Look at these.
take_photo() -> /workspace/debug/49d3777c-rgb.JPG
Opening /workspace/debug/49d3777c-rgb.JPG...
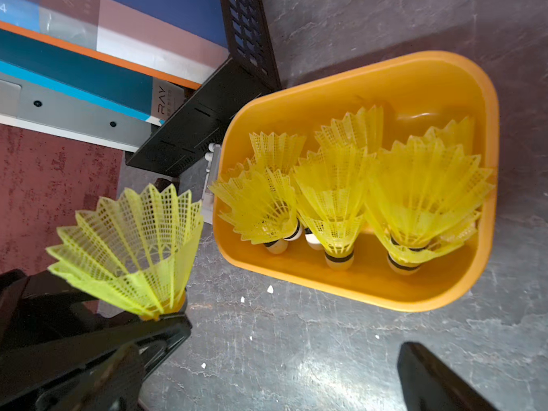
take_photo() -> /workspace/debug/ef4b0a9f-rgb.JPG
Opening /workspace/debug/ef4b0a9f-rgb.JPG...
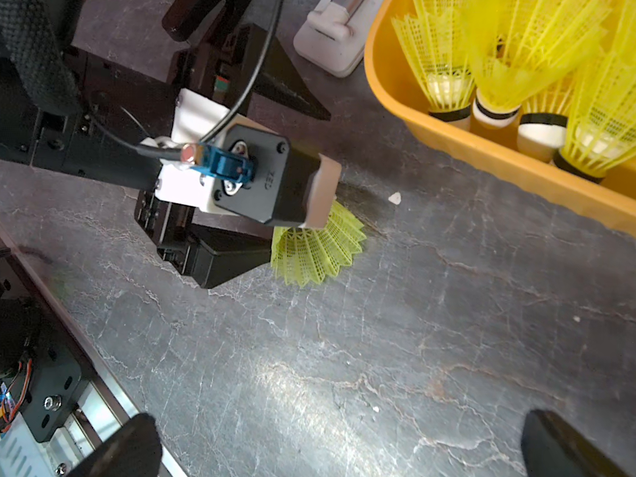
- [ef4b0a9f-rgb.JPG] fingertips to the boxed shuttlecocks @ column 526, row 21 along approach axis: 0.166 m
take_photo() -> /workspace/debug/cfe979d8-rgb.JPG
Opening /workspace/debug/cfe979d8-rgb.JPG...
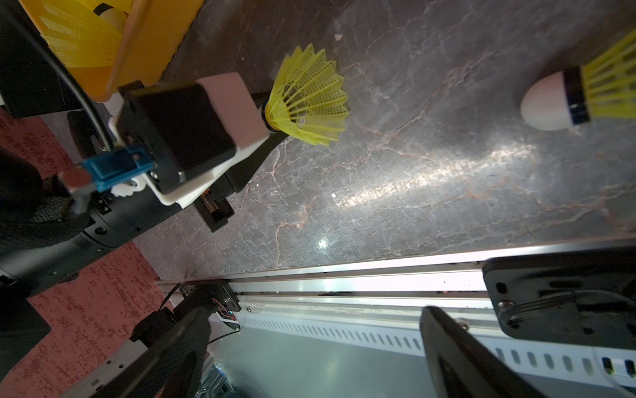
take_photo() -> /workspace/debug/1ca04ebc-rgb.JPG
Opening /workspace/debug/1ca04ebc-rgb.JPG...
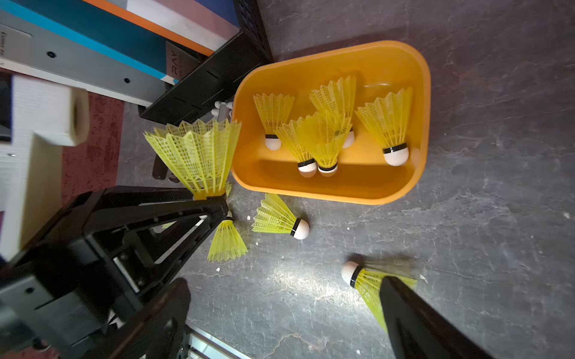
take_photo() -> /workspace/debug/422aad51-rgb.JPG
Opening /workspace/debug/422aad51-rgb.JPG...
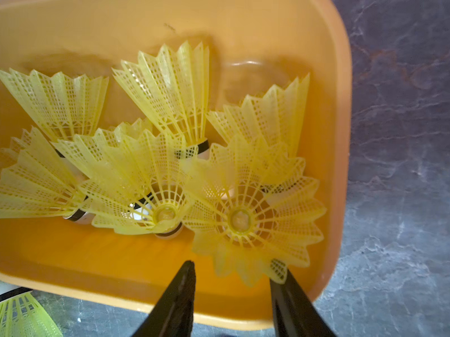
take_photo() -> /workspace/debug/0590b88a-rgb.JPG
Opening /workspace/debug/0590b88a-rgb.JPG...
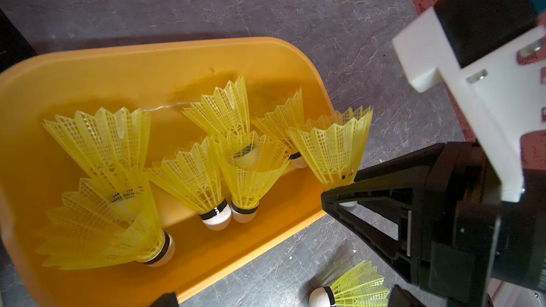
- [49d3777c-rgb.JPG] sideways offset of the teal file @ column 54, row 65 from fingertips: 0.235 m left
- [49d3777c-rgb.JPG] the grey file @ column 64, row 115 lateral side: left
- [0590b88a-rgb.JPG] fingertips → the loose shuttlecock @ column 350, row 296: 0.175 m
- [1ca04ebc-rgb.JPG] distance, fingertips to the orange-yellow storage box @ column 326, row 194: 0.152 m
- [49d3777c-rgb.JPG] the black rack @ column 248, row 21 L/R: left
